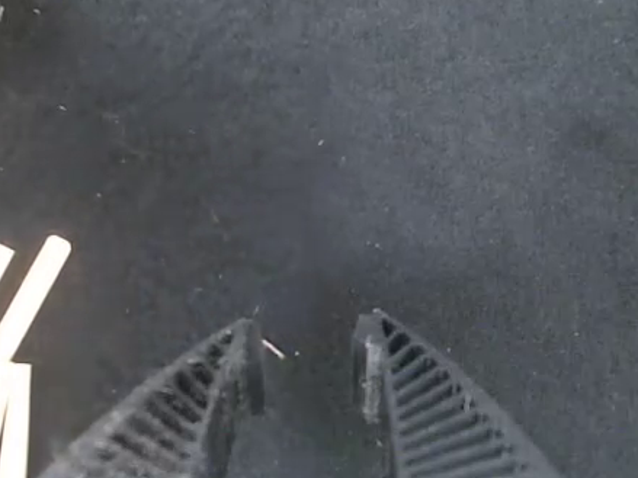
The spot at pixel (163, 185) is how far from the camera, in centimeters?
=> 15.7cm.
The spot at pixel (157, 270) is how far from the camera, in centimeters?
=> 15.3cm.
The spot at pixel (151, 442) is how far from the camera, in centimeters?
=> 10.4cm.
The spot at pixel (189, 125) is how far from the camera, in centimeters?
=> 16.0cm.
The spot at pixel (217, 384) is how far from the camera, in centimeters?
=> 11.8cm.
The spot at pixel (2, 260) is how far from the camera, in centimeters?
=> 15.3cm.
